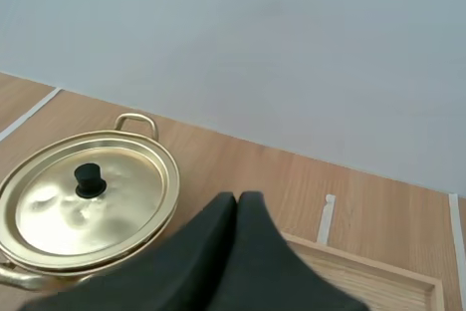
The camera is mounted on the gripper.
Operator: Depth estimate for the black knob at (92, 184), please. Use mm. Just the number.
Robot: 362
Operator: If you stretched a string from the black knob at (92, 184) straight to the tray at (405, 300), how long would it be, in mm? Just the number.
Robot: 332
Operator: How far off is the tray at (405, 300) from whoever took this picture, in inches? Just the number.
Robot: 16
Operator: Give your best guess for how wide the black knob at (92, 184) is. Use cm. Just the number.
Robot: 2
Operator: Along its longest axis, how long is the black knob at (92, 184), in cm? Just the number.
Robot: 3
